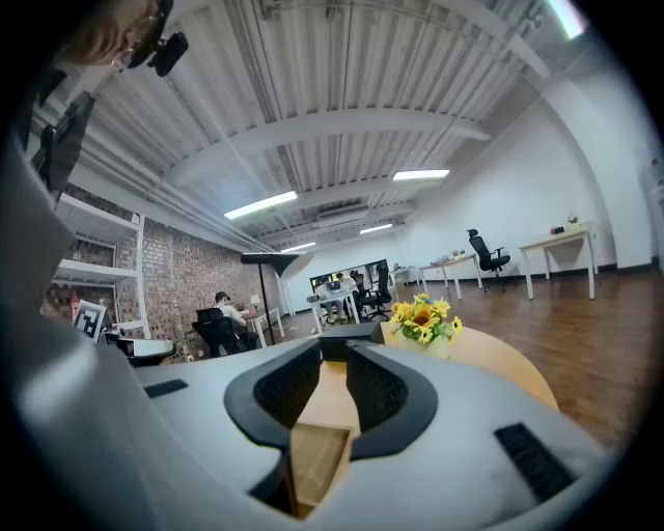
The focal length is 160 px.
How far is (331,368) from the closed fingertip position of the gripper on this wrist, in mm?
459

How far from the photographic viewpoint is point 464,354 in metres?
0.305

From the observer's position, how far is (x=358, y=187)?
3446mm

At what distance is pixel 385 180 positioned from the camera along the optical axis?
3.470 metres

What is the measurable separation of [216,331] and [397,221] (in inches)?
222.26

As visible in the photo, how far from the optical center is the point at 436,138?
7.318ft

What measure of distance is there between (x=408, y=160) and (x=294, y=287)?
4.830 m

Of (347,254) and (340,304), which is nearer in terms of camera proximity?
(340,304)

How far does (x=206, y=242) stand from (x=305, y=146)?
2.749 metres

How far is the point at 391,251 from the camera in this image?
5.118 m

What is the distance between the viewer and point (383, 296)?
3.289 metres

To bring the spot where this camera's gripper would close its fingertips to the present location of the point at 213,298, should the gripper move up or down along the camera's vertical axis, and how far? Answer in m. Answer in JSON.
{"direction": "down", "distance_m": 0.640}

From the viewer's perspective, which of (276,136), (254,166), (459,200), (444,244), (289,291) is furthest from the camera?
(289,291)

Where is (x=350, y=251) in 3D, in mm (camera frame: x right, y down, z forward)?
(561, -368, 5162)

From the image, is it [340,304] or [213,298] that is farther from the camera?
[340,304]

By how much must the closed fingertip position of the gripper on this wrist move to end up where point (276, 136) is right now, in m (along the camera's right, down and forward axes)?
(-0.694, -1.612, 1.449)

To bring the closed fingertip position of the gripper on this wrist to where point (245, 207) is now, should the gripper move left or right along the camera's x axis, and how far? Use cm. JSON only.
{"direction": "left", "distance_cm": 151.0}

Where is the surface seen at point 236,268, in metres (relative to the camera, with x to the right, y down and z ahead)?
(-2.533, 0.146, 3.685)

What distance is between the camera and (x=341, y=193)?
342.2 centimetres

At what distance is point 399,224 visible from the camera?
5170mm

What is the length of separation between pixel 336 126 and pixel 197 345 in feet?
12.027

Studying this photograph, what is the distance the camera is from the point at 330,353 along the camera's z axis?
0.510m

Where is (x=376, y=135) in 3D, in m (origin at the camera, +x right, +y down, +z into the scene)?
(0.718, -2.140, 2.149)

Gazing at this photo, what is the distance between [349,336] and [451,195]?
4632mm

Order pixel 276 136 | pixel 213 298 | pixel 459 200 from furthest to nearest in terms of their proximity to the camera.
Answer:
pixel 459 200, pixel 213 298, pixel 276 136

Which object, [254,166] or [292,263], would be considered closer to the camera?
[292,263]

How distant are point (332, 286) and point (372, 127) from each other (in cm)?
322.4
